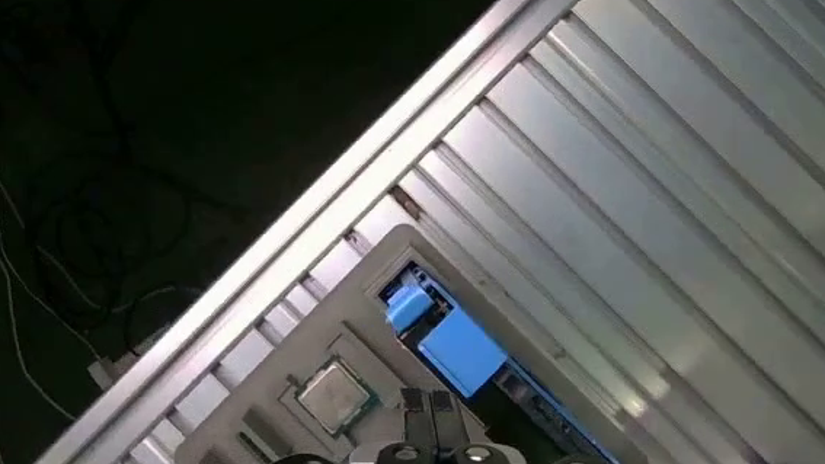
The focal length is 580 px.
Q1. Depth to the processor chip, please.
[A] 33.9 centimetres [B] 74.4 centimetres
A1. A

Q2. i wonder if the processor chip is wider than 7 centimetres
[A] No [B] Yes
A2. A

